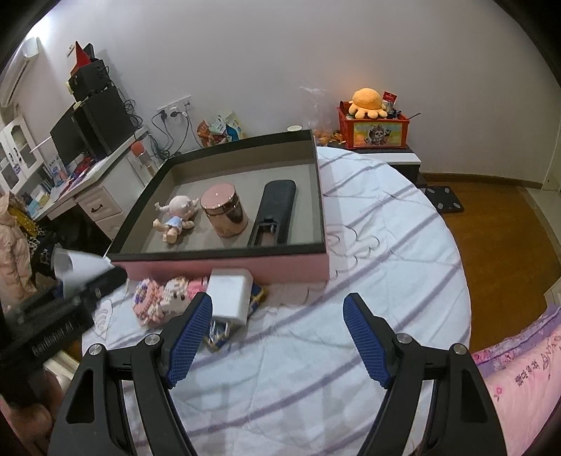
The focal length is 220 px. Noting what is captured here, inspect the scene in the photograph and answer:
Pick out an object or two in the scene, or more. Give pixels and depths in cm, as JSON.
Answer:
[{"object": "bed", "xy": [386, 246], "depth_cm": 20.6}]

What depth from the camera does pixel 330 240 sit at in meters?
0.227

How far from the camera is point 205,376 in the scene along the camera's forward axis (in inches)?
6.29

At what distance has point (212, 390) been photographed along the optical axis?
0.150 meters

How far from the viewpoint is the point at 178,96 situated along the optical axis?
0.882 meters

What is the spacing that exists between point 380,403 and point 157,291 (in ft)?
0.770

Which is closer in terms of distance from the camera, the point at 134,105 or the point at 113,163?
the point at 113,163

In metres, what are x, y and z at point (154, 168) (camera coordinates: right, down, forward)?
(-0.652, -0.383, 0.978)

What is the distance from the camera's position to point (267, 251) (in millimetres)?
176

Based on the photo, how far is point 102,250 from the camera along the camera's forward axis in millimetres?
1433

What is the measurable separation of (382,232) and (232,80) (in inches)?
40.99

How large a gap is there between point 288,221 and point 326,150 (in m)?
0.183

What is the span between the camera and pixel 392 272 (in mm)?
187

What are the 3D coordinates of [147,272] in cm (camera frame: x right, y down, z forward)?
(-15.6, 3.8, 22.6)

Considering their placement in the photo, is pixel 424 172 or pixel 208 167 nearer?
pixel 208 167

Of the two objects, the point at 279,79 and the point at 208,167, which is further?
the point at 279,79

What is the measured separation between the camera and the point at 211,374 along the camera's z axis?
0.525 feet

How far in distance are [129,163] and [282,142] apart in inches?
39.47
